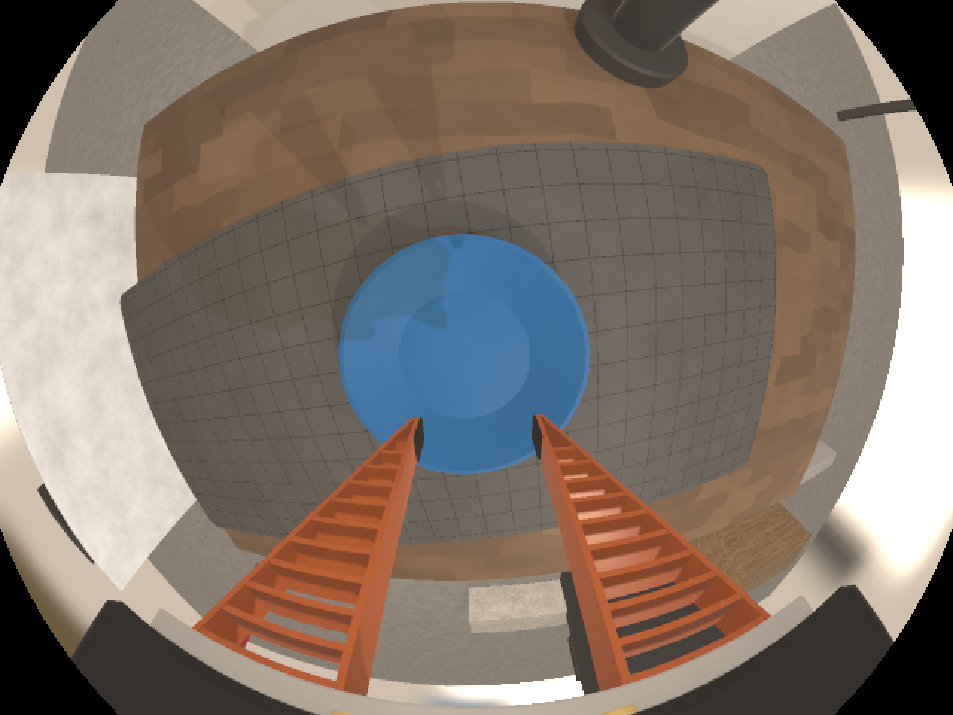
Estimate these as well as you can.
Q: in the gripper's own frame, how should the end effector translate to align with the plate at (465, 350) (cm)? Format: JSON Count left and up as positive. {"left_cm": 0.7, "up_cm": 0.1}
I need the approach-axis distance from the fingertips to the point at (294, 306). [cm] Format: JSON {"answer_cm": 9.5}
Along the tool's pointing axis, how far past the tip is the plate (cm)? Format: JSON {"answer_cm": 9.1}
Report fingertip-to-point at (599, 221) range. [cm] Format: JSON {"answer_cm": 15.4}
